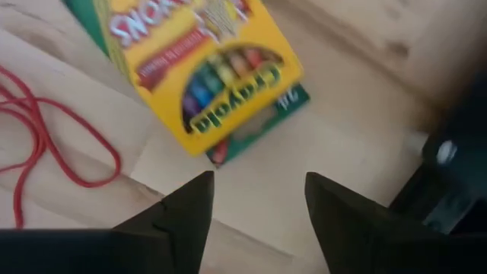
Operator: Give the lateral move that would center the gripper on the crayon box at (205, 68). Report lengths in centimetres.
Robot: left by 2.7 centimetres
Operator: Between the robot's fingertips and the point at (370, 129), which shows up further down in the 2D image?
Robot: the robot's fingertips
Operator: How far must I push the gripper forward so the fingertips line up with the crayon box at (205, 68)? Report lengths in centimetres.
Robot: 2.4 centimetres
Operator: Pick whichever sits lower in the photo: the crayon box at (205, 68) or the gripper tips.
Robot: the gripper tips
